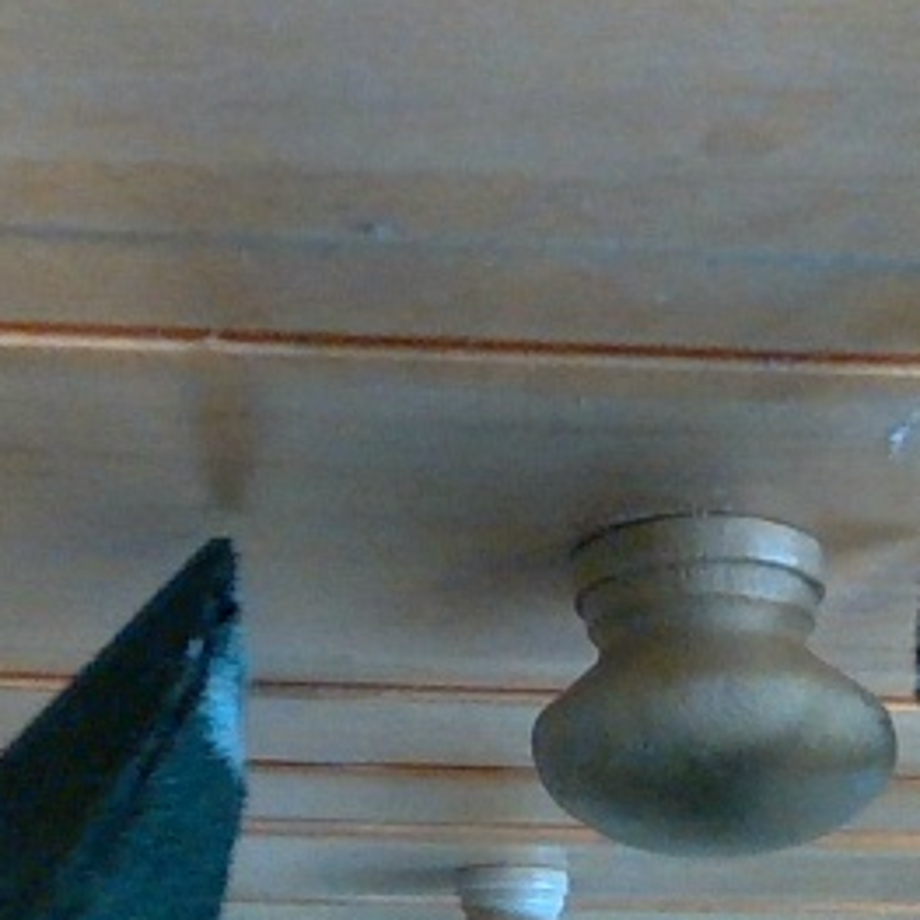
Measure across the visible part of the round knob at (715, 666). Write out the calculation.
Real size ≈ 2.4 cm
Edge pixels: (715, 512), (715, 855)
Size in pixels = 855 − 512 = 343 px
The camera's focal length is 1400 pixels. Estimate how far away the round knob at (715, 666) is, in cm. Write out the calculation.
Distance = focal length × real size / size in pixels = 1400 × 2.4 / 343 = 9.8 cm
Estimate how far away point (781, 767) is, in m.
0.093
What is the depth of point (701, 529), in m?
0.098
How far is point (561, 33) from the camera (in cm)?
5.8
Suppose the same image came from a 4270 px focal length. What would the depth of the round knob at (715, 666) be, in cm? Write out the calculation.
Distance = focal length × real size / size in pixels = 4270 × 2.4 / 343 = 29.9 cm
